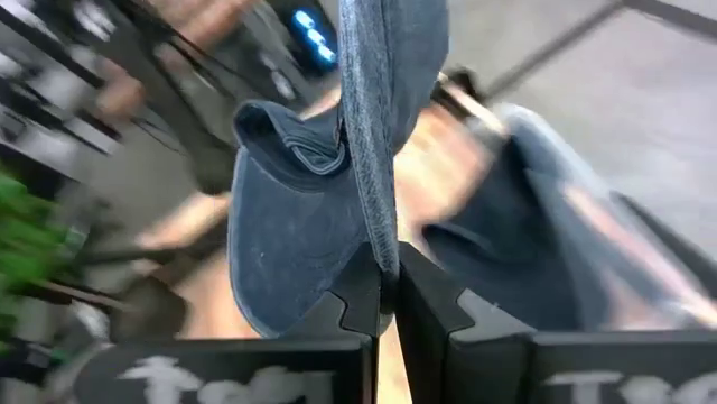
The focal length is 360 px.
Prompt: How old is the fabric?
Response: Can't tell from the photo.

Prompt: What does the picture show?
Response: A black gripper holds a piece of blue-grey fabric above a blurry scene with more dark blue fabric, a light wood-coloured surface and a grey floor.

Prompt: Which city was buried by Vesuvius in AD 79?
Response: Pompeii was buried when Vesuvius erupted in AD 79.

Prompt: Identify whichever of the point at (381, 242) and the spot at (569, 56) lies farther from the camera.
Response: spot at (569, 56)

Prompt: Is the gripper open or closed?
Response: The gripper is closed.

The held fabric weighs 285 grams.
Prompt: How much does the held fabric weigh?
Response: 285 grams.

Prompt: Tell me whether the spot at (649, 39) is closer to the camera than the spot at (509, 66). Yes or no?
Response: yes

